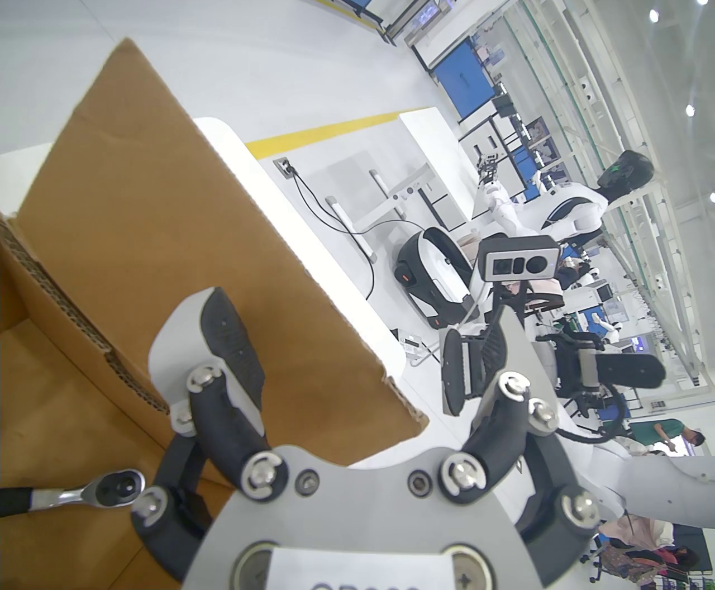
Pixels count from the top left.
- the surface at (428,27) depth (from camera): 16.8 ft
- measured depth of the surface at (99,29): 3.1 ft
- the surface at (299,46) to the surface at (99,29) straight line: 5.2 ft
- the surface at (299,46) depth value: 6.8 ft
- more remote of the surface at (335,9) and the surface at (606,178): the surface at (335,9)
- lens-to-surface at (530,66) distance: 16.5 ft
- measured distance the surface at (606,178) to the surface at (335,9): 12.3 ft
